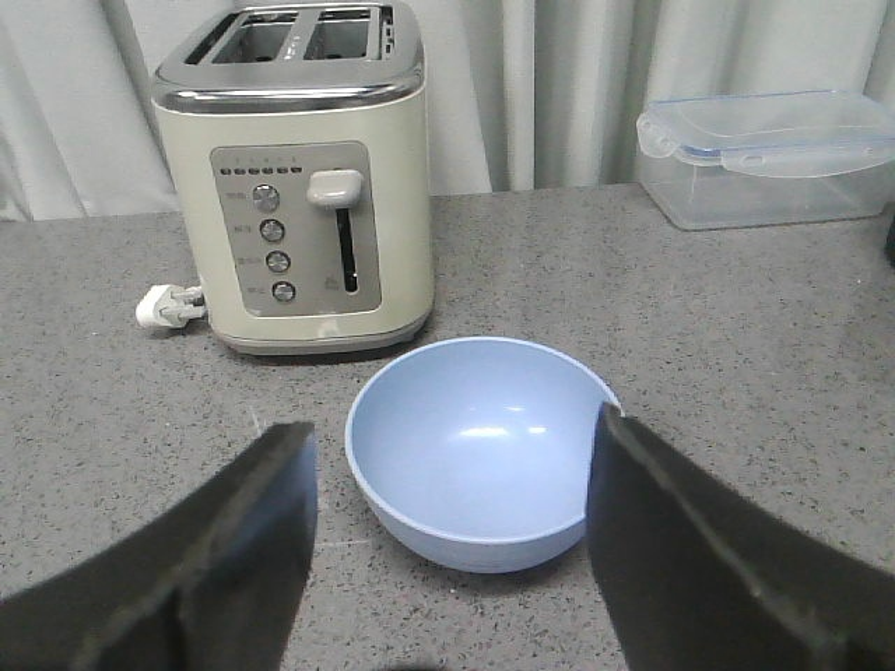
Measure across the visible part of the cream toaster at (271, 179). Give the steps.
Real size ≈ 14.1 cm
Endpoints: (175, 184), (427, 173)
Size in pixels = √((427 − 175)² + (184 − 173)²) = 252 px
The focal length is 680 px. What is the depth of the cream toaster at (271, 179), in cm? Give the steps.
Distance = focal length × real size / size in pixels = 680 × 14.1 / 252 = 38.0 cm
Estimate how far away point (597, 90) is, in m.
0.632
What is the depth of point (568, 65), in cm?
63.0
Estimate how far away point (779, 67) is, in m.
0.643
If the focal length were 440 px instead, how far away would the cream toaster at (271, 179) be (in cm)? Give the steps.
Distance = focal length × real size / size in pixels = 440 × 14.1 / 252 = 24.6 cm
